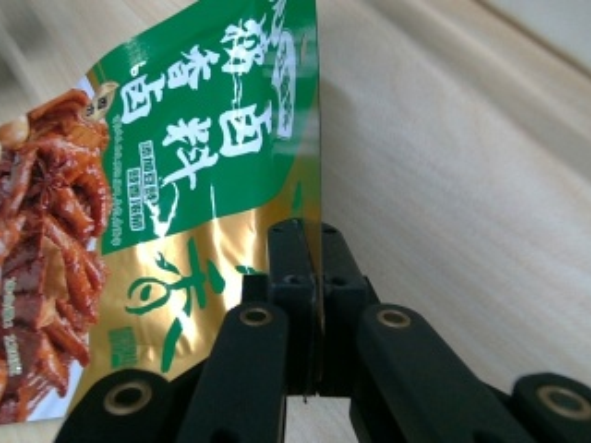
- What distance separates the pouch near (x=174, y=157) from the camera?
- 0.172 meters
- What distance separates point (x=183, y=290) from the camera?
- 0.157 meters
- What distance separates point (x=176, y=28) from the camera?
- 0.190 meters
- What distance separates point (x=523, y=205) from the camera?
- 0.145 meters
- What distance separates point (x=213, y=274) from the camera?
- 0.157 meters
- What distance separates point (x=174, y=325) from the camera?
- 0.155 meters
